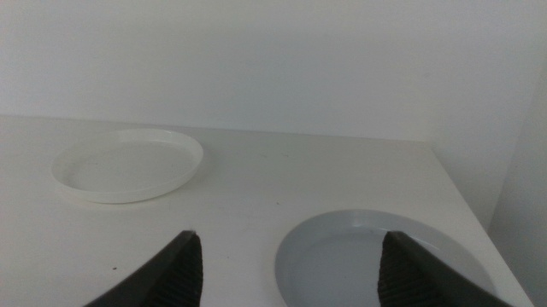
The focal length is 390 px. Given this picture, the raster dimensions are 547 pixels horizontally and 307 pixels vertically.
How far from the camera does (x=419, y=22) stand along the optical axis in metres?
0.565

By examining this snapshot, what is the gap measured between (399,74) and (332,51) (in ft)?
0.363

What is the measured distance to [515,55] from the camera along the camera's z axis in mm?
572

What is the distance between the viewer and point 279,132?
0.654 m

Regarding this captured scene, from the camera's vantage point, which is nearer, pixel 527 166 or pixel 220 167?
pixel 220 167

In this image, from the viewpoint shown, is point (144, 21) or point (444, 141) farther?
point (444, 141)

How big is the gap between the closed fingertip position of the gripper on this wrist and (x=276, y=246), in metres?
0.273

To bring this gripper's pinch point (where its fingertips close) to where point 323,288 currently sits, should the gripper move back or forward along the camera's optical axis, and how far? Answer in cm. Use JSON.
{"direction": "forward", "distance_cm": 21.9}

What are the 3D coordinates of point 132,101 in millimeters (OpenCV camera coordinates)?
(-228, -91, 649)

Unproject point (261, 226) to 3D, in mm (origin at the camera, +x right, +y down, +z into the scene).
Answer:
(-6, 77, 416)

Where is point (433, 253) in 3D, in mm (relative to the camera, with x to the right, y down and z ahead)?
(165, 98, 385)

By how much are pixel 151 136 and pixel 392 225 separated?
1.242 feet

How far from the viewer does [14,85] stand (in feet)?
2.142

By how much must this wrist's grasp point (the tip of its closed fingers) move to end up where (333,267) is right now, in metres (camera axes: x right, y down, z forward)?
(0.054, 0.073, 0.243)

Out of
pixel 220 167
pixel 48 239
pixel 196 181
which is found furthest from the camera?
pixel 220 167

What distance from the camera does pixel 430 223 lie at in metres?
0.434

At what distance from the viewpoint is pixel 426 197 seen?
1.583ft

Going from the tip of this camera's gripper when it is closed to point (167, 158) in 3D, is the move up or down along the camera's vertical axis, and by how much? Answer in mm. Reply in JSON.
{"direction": "up", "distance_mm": 28}

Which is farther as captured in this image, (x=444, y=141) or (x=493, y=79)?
(x=444, y=141)

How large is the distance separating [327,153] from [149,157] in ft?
0.862

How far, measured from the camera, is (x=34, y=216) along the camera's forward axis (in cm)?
42.1

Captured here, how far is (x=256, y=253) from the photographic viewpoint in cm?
37.6

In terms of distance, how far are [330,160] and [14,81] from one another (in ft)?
1.768

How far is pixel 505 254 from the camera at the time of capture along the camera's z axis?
2.088ft

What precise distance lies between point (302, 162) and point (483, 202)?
1.158 ft

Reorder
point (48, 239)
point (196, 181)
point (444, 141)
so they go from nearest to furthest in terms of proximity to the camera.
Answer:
point (48, 239) < point (196, 181) < point (444, 141)
